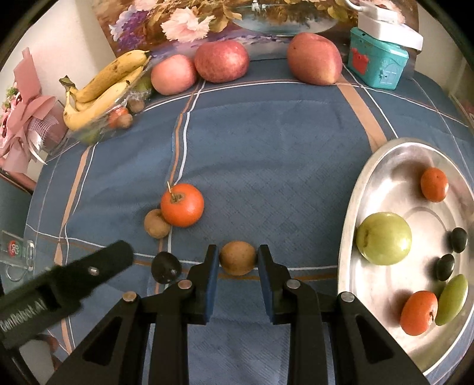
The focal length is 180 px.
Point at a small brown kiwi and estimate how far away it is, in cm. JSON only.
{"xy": [237, 257], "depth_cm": 12.0}
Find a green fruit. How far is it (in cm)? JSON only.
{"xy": [384, 234], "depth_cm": 8.7}
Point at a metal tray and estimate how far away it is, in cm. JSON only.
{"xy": [387, 185], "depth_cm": 12.1}
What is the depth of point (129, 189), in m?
0.183
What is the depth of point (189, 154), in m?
0.179
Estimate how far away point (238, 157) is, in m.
0.163
